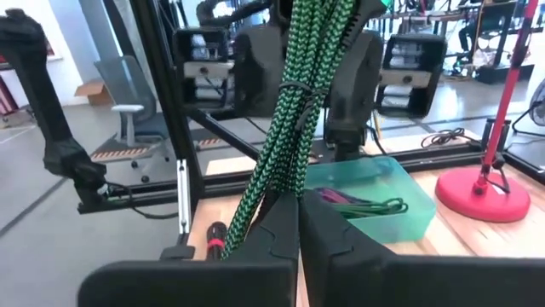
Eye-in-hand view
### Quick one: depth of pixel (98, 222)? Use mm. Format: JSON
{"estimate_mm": 1892}

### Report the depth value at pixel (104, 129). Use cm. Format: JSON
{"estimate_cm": 372.7}

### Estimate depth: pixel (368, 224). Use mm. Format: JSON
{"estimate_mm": 444}

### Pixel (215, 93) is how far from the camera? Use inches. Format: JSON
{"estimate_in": 8.2}

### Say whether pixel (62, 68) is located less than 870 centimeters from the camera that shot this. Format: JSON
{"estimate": true}

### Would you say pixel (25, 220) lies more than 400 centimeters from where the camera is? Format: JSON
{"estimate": false}

